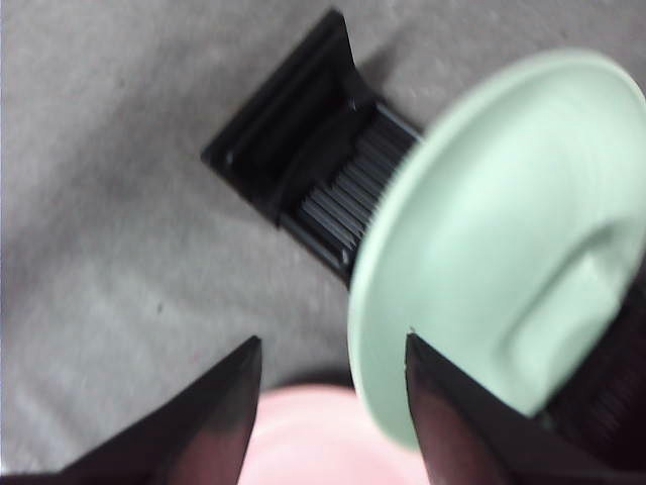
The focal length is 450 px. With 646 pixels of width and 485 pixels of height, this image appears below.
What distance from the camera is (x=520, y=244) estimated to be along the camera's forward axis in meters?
0.246

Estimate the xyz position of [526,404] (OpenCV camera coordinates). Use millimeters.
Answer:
(113, 95, 264)

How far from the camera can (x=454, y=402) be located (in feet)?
0.274

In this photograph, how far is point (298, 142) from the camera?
0.986ft

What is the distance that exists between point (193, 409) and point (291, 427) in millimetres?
221

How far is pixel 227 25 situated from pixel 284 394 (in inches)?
11.02

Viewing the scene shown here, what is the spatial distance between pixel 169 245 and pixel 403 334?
7.73 inches

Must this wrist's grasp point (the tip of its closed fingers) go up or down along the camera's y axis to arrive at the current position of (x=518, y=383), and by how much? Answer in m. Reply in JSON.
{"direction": "down", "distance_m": 0.054}

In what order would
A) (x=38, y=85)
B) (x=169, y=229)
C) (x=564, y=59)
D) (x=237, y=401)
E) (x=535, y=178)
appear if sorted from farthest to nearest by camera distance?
(x=38, y=85) → (x=169, y=229) → (x=535, y=178) → (x=564, y=59) → (x=237, y=401)

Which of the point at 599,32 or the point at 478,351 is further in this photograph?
the point at 599,32

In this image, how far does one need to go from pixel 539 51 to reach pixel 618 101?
0.454 ft

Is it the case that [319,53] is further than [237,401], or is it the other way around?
[319,53]

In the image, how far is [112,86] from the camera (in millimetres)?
362

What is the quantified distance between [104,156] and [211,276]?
129 millimetres

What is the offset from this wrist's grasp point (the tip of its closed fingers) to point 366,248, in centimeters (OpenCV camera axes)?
(1.2, -2.7, 4.1)

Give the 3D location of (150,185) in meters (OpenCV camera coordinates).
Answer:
(-0.135, -0.042, 0.343)

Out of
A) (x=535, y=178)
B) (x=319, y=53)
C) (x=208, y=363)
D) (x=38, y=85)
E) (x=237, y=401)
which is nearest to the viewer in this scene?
(x=237, y=401)

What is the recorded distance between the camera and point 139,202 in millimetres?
342

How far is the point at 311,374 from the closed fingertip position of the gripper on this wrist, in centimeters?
19.3

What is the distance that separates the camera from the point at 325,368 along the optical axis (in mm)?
305

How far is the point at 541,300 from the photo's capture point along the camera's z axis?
275 millimetres

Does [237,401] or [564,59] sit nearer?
[237,401]

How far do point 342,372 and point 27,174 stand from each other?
0.286m

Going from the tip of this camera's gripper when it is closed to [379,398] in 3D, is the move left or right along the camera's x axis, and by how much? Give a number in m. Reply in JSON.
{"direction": "right", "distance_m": 0.020}

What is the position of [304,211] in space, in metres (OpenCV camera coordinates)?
(-0.018, -0.020, 0.311)

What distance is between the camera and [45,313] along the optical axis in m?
0.334

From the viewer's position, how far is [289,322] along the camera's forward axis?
12.35 inches
